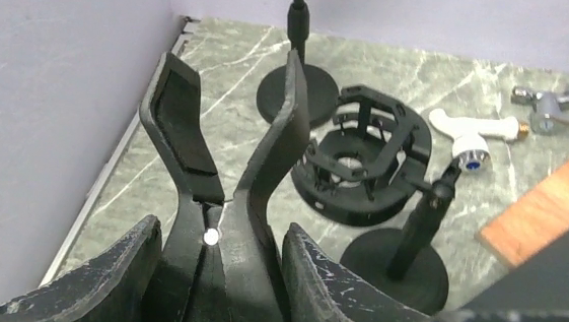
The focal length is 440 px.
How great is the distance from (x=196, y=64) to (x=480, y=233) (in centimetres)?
43.4

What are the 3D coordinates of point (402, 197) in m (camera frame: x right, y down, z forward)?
(0.078, 0.025, 0.302)

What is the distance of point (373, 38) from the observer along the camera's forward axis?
25.84 inches

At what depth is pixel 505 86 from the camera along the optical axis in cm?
60.6

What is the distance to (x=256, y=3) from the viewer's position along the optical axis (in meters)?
0.664

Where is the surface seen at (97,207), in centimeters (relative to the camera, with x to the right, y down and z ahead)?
(-22.9, 5.7, 51.6)

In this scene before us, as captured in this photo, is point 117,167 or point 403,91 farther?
point 403,91

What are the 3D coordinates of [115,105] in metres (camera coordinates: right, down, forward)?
(-0.234, -0.077, 0.586)

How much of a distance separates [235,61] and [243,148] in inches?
6.18

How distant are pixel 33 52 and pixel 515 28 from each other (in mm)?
575

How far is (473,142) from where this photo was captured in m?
0.518

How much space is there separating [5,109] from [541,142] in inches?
23.63

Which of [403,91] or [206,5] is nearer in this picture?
[403,91]

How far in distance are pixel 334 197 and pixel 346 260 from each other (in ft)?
0.592

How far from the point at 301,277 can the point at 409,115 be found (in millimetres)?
241

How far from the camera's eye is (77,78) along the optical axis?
50.0 centimetres

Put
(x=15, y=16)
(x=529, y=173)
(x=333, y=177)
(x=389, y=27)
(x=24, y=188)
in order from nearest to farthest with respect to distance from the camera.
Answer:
(x=333, y=177) → (x=15, y=16) → (x=24, y=188) → (x=529, y=173) → (x=389, y=27)

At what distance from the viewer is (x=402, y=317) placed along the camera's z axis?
0.072 metres

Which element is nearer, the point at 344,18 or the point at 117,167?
the point at 117,167

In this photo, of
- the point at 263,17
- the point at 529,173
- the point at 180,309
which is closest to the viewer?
the point at 180,309

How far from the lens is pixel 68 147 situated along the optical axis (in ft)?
1.660

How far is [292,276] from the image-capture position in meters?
0.117

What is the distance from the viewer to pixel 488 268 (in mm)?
471
